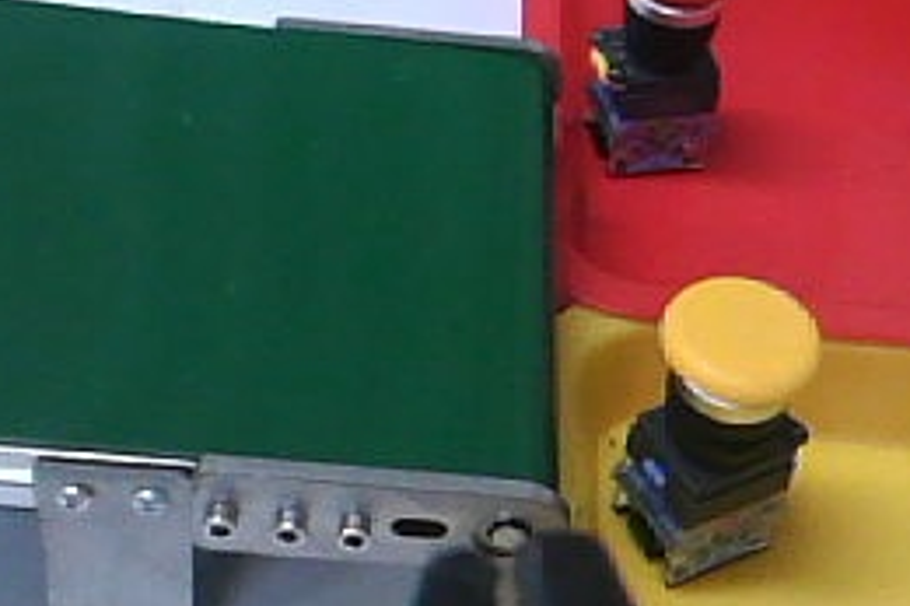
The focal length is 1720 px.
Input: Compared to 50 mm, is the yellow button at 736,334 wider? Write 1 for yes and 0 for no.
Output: 0
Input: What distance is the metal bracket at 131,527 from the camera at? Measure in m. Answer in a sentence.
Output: The depth of the metal bracket at 131,527 is 0.37 m.
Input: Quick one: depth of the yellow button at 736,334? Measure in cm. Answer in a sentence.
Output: From the lens, the yellow button at 736,334 is about 40 cm away.
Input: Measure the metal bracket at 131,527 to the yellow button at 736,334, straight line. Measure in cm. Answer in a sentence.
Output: The direct distance between the metal bracket at 131,527 and the yellow button at 736,334 works out to 14 cm.
